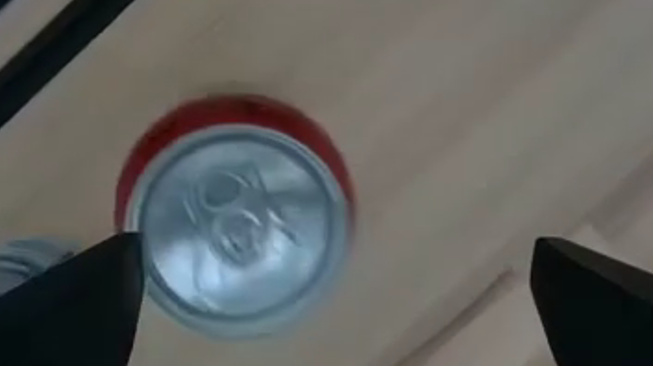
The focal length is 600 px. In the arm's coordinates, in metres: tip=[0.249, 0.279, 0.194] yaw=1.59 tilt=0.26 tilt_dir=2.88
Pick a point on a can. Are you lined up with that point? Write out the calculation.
Can: pixel (232, 189)
Going straight down, the gripper lands at: (330, 227)
Error right in the picture ≈ -0.023 m
Error up in the picture ≈ 0.009 m
Picture right, in the arm's axes = (cos(yaw), sin(yaw)) = (cos(1.59), sin(1.59)) = (-0.019, 1.000)
Picture up, in the arm's axes = (-sin(yaw), cos(yaw)) = (-1.000, -0.019)
Move = error right × picture right + error up × picture up = -0.023 × (-0.019, 1.000) + 0.009 × (-1.000, -0.019) = (-0.009, -0.023) m
New position = tip + move = (0.249, 0.279) + (-0.009, -0.023) = (0.240, 0.256) m
Length of the move = √((-0.009)² + (-0.023)²) = 0.025 m
Lined up (within 0.02 m)? 0.025 ≥ 0.02, so no
